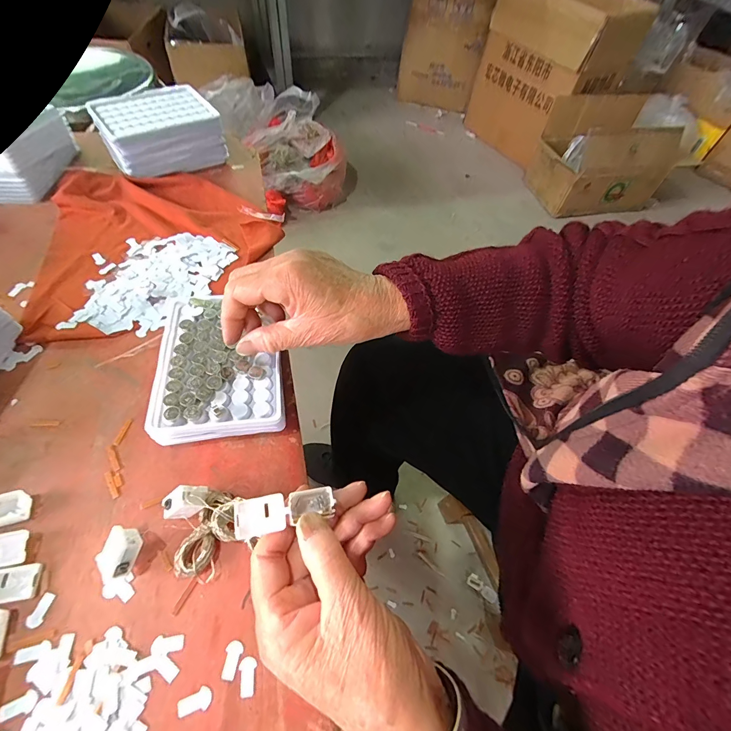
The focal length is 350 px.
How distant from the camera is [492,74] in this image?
1603 mm

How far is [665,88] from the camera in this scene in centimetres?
164.4

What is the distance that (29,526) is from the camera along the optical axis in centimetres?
23.3

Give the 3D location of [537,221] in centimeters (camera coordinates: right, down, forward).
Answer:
(66.0, -55.4, 135.2)

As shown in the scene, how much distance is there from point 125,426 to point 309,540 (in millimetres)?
188

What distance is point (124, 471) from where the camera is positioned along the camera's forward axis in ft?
0.85

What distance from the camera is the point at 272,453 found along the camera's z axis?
278 mm

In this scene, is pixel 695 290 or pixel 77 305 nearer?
pixel 695 290

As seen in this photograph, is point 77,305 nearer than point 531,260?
No

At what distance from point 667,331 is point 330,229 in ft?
3.86

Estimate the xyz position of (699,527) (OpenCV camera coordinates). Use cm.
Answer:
(15.0, 7.2, 15.8)

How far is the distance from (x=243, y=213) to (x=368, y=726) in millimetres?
466

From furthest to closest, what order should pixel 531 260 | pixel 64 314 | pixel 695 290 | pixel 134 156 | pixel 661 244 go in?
pixel 134 156 > pixel 64 314 > pixel 531 260 > pixel 661 244 > pixel 695 290

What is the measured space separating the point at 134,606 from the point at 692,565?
30.2cm

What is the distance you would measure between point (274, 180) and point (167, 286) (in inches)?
40.13

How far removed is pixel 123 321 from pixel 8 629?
23.0 cm

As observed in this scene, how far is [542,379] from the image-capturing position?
15.73 inches

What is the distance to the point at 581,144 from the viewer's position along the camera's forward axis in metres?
1.29

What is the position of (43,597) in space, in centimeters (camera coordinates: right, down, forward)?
(-19.8, 14.3, 21.6)

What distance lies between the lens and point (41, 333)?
1.030ft

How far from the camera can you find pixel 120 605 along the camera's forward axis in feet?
0.71

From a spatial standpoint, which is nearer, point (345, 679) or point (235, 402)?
point (345, 679)

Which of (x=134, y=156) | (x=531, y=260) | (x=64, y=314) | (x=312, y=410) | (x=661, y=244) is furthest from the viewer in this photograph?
(x=312, y=410)
